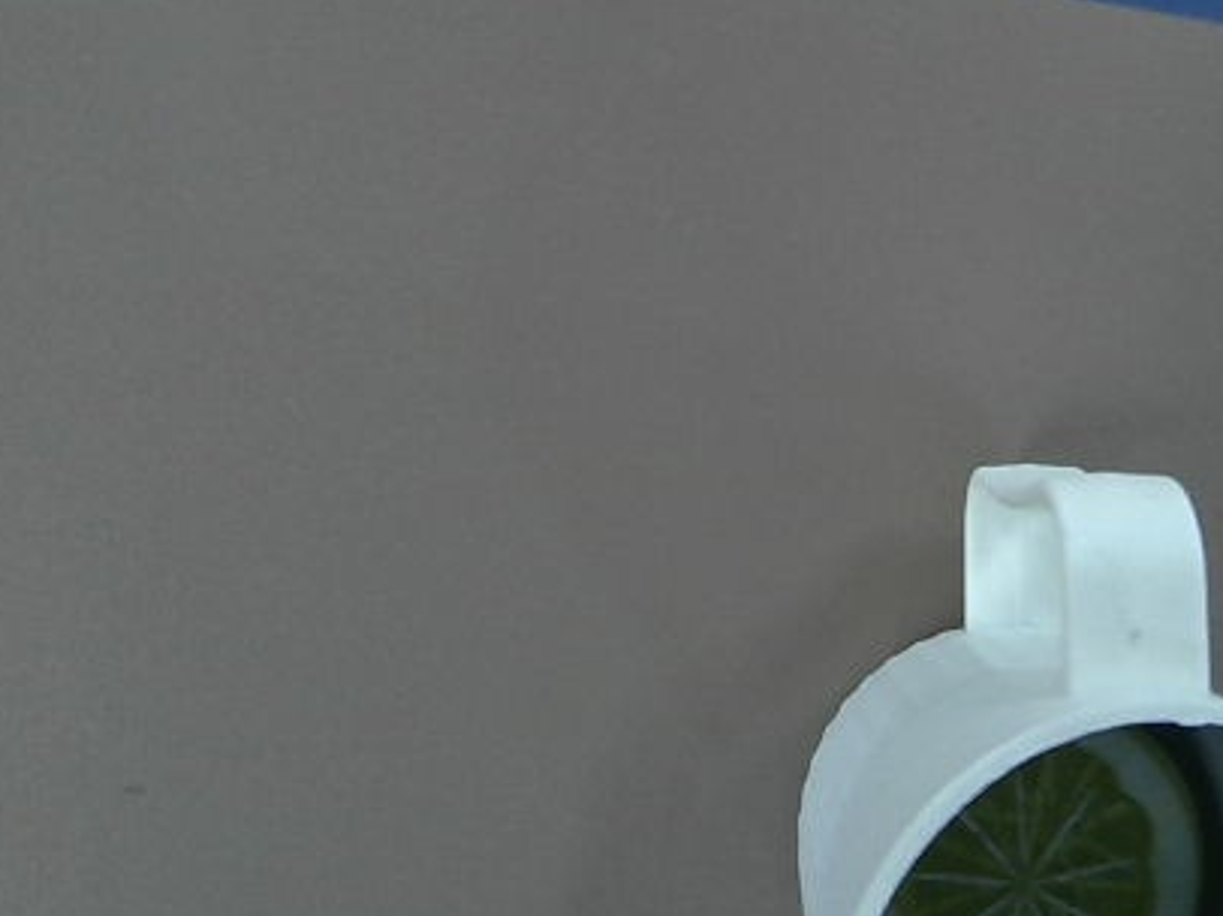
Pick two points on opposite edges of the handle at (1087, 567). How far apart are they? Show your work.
True size ≈ 2.9 cm
Endpoints: (1087, 474), (1087, 700)
Apparent size = 700 − 474 = 226 px
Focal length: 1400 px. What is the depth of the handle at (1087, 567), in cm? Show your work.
Depth = focal length × true size / apparent size = 1400 × 2.9 / 226 = 18.0 cm
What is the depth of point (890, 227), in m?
0.27
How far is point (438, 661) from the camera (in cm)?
25.6
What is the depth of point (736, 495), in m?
0.26
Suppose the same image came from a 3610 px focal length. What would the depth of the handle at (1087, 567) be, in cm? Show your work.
Depth = focal length × true size / apparent size = 3610 × 2.9 / 226 = 46.3 cm
